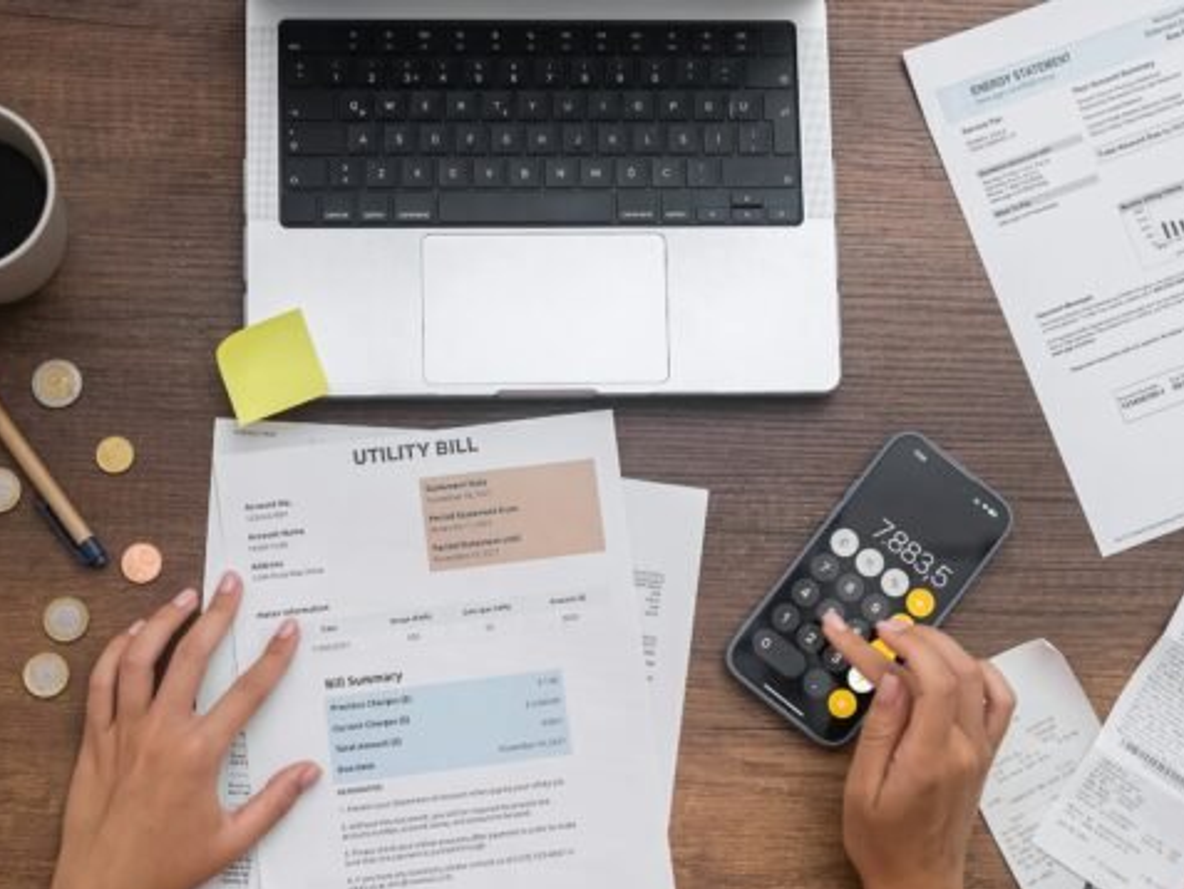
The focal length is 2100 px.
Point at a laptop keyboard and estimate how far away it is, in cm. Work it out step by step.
Pixel: (537, 125)
Endpoints: (279, 115), (795, 130)
Apparent span = √((795 − 279)² + (130 − 115)²) = 516 px
True span ≈ 26.8 cm
Distance = focal length × true span ÷ apparent span = 2100 × 26.8 ÷ 516 = 109.1 cm
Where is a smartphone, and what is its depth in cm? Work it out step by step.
Pixel: (870, 582)
Endpoints: (768, 701), (964, 468)
Apparent span = √((964 − 768)² + (701 − 468)²) = 304 px
True span ≈ 15.8 cm
Distance = focal length × true span ÷ apparent span = 2100 × 15.8 ÷ 304 = 109.1 cm
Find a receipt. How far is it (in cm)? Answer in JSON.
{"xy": [1033, 793], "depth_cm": 109.0}
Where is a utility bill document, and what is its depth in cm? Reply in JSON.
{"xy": [450, 676], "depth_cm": 108.0}
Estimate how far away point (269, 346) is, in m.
1.08
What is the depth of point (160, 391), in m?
1.09
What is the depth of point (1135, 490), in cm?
110.3
